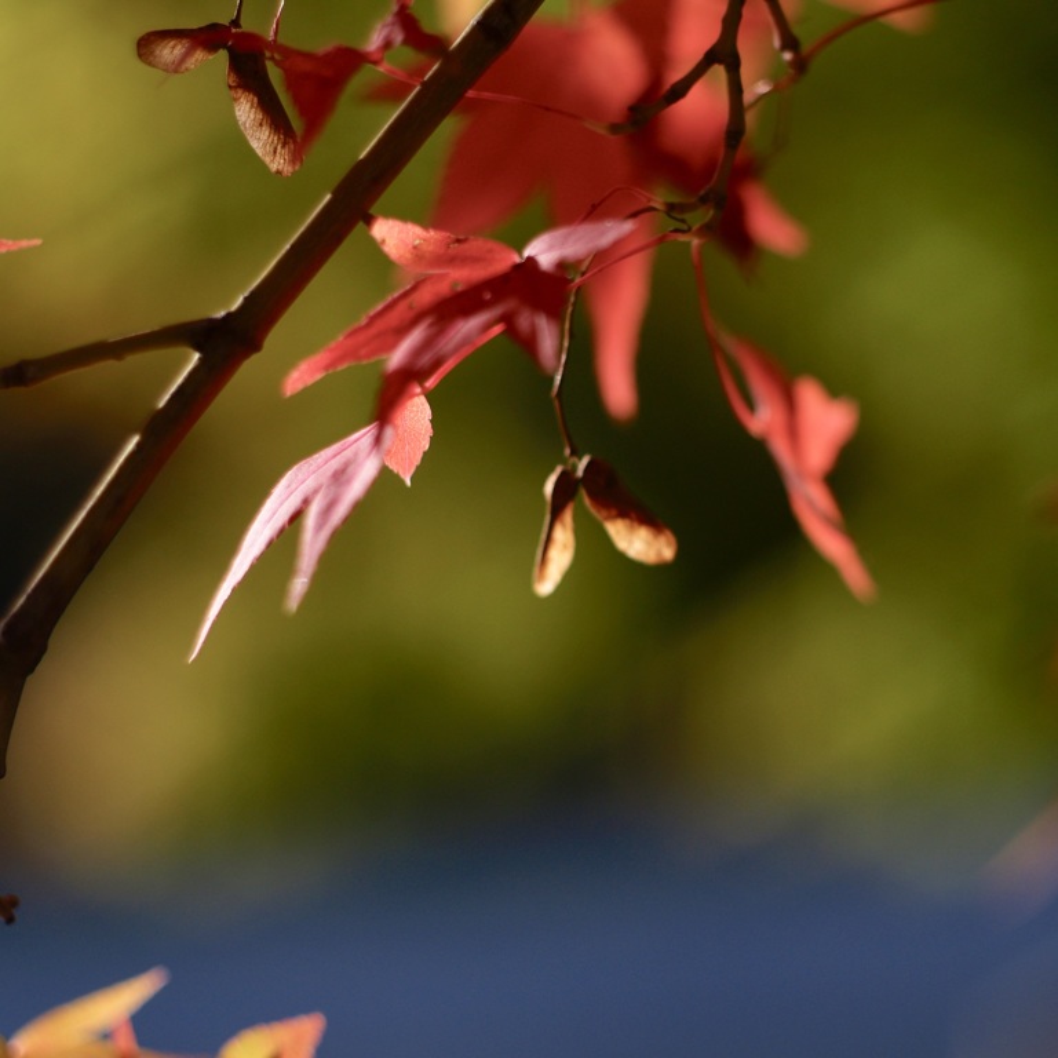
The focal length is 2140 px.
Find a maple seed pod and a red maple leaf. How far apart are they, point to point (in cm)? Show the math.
Maple seed pod: at (555, 532), depth: about 24.7 cm
Red maple leaf: at (799, 445), depth: about 30.7 cm
Difference across the image: about 3.3 cm
Depth difference = 30.7 - 24.7 = 6.0 cm
Total distance = sqrt(difference across the image^2 + depth difference^2) = sqrt(3.3^2 + 6.0^2) = 6.8 cm
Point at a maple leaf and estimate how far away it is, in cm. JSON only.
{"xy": [464, 299], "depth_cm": 24.8}
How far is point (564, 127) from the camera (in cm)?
33.0
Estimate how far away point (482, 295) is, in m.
0.248
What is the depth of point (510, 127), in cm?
32.8
